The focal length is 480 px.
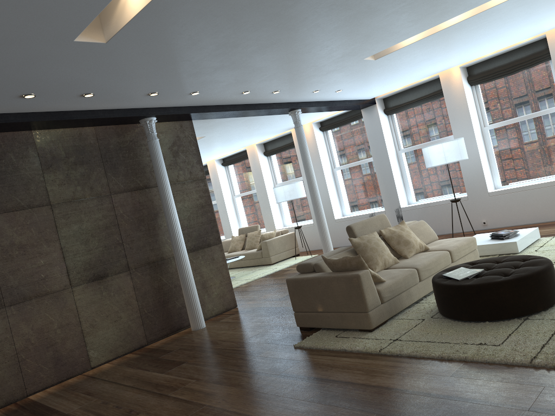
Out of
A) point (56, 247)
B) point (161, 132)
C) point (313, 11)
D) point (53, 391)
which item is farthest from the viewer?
point (161, 132)

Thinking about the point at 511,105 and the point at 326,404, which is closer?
the point at 326,404

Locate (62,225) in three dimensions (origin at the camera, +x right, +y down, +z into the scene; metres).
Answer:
(-2.55, 0.21, 5.70)

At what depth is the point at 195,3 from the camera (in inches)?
140

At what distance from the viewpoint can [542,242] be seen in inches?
258

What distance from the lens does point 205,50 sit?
4.62 metres

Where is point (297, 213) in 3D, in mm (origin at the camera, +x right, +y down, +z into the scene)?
(518, 149, 12582)

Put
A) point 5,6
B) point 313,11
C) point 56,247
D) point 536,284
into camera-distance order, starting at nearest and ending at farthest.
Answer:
point 5,6 → point 536,284 → point 313,11 → point 56,247

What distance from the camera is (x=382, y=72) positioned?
7527 millimetres

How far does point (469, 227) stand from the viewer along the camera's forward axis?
29.8 ft

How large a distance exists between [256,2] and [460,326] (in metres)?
3.17

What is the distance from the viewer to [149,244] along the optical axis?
6443mm

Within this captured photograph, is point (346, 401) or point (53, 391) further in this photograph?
point (53, 391)

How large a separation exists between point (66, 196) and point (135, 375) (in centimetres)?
229

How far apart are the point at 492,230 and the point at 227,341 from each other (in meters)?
5.54

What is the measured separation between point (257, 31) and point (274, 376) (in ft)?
10.1

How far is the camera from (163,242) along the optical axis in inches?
259

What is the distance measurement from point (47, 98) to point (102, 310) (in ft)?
8.40

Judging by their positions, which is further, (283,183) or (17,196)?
(283,183)

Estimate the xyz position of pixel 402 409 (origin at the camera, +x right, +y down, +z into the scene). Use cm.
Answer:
(77, 124, 297)

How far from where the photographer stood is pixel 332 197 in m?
11.4

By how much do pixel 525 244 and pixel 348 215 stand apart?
5238 mm

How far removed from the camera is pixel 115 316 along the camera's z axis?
5.97 metres
